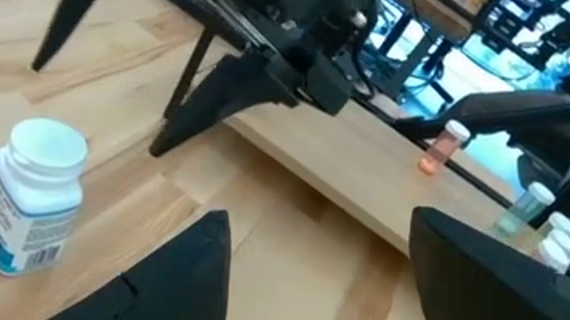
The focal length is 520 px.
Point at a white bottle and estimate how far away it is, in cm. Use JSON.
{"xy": [31, 202], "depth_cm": 26.7}
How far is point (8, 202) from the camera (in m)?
0.270
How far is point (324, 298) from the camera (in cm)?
41.0
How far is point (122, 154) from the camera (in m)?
0.421
